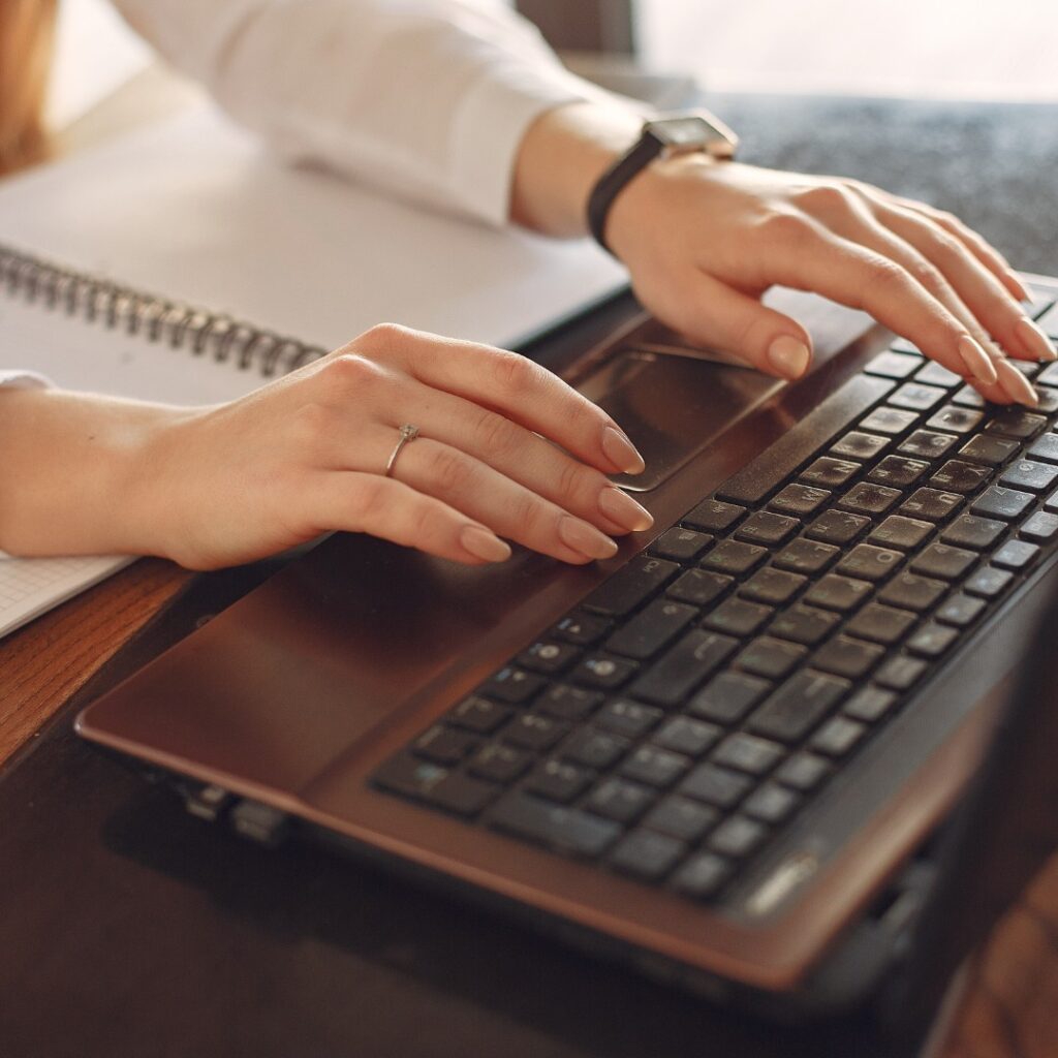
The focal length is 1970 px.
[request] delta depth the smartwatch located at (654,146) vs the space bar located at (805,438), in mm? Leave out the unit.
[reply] 138
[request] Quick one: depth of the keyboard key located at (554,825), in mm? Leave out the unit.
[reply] 460
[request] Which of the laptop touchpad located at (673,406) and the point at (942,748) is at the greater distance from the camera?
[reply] laptop touchpad located at (673,406)
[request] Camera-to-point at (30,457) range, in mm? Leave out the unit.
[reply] 630
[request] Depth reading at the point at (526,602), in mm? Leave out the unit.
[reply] 539
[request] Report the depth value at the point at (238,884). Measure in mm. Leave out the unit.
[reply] 494
